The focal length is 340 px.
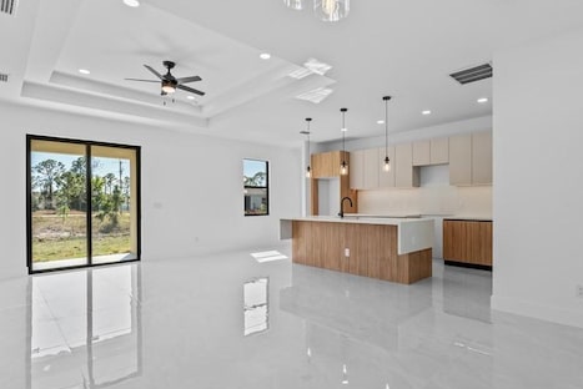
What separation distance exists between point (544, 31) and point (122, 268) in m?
6.74

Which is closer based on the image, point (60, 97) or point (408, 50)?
point (408, 50)

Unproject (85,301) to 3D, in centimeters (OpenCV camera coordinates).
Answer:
(-248, 130, 420)

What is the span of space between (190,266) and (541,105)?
5.77 m

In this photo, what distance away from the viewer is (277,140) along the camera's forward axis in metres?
8.59

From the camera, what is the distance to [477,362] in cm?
236

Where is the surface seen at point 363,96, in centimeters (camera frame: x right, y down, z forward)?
(112, -149, 514)

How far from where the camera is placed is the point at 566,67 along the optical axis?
3082 millimetres

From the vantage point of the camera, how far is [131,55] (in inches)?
172

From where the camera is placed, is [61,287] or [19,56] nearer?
[19,56]

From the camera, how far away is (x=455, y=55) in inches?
144

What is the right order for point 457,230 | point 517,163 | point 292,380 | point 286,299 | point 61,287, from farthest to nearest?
point 457,230 → point 61,287 → point 286,299 → point 517,163 → point 292,380

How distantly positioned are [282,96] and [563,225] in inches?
155

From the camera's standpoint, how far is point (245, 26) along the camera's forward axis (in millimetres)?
3148

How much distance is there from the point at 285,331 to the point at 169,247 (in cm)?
492

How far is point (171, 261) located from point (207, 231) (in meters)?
1.20

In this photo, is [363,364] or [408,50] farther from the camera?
[408,50]

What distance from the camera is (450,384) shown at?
2083 millimetres

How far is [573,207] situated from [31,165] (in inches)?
298

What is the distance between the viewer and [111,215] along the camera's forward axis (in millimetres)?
6675

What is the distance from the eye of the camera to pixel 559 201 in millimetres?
3091

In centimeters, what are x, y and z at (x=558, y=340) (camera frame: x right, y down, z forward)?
(224, 123, 267)

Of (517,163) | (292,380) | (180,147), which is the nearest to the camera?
(292,380)
